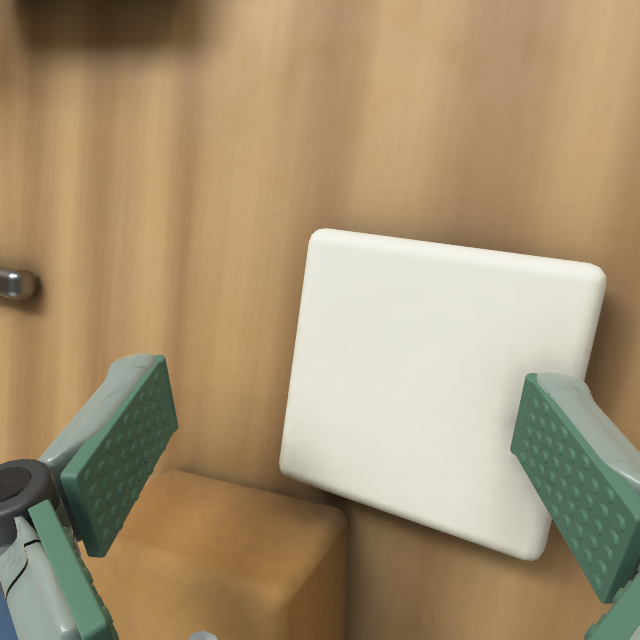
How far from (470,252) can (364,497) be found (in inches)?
3.20

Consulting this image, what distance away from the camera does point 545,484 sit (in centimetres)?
11.5

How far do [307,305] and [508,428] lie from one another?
0.225 feet

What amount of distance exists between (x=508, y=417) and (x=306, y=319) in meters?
0.066

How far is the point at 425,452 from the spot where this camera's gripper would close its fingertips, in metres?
0.032

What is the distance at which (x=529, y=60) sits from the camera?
142 millimetres

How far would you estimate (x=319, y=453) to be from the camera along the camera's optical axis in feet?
0.526

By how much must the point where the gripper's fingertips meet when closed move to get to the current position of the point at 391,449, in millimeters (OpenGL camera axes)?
(14, -18, -16)

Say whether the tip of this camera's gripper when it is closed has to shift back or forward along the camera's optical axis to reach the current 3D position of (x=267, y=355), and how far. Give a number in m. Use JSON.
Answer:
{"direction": "forward", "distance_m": 0.050}

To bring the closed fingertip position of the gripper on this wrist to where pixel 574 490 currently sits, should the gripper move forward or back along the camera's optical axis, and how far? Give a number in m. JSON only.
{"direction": "back", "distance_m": 0.033}

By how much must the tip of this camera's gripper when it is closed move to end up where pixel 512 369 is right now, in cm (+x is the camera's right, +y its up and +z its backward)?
(4.5, 0.7, 0.0)

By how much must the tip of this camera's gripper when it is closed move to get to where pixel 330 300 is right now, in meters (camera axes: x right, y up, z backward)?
(-0.004, 0.027, -0.019)

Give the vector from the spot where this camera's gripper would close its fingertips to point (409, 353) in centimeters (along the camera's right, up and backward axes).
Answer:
(1.9, 1.1, -1.1)

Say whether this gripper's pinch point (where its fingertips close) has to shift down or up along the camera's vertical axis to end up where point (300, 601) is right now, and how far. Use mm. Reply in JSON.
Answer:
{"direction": "down", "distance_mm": 57}

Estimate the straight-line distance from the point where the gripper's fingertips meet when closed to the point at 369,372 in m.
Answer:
0.019

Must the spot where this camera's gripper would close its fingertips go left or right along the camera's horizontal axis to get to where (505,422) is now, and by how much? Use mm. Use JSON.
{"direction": "right", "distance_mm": 44}

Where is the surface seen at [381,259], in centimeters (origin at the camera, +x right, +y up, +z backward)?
(1.8, 1.8, -14.6)

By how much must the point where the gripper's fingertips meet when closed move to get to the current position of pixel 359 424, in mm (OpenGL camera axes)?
(5, -12, -19)

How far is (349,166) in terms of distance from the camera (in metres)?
0.166

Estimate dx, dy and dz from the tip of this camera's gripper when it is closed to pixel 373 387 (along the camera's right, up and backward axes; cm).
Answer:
(0.9, 0.0, -1.6)
